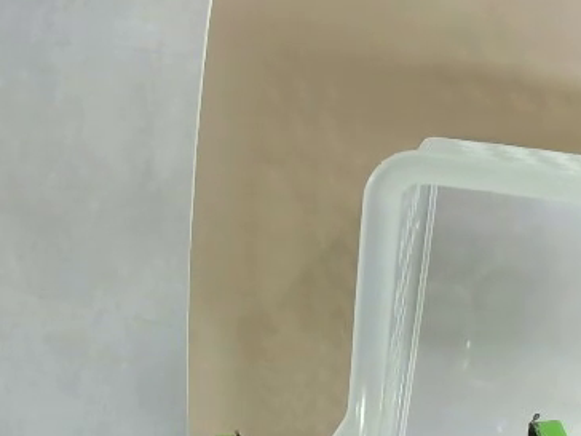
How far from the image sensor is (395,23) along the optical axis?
0.529ft

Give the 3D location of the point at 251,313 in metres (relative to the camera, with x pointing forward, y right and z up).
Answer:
(0.200, -0.014, -0.033)

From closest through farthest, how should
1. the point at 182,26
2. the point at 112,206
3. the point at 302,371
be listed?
1. the point at 302,371
2. the point at 182,26
3. the point at 112,206

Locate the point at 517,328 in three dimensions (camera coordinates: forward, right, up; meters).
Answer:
(0.181, 0.076, -0.036)

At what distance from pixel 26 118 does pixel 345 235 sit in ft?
3.900

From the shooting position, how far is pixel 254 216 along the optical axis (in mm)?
189

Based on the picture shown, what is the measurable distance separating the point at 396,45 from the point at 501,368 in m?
0.114

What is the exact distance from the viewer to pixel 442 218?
0.175 m

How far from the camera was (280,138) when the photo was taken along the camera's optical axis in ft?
0.587

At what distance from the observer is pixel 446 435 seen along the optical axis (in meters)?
0.200

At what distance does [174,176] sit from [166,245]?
15.2 centimetres

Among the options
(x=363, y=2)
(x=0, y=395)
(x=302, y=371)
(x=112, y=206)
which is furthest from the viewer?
(x=0, y=395)

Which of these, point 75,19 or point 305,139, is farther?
point 75,19

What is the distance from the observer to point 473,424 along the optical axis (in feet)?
0.643

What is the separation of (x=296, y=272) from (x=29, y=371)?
146.8 cm

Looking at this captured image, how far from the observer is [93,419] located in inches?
55.89

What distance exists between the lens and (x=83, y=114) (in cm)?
114.8

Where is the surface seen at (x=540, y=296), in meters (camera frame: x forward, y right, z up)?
(0.176, 0.082, -0.025)

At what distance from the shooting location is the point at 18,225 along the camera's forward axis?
1.274 meters

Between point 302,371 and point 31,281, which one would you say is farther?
point 31,281

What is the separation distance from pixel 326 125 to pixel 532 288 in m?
0.085

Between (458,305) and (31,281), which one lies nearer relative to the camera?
(458,305)

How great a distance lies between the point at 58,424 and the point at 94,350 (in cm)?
32.4
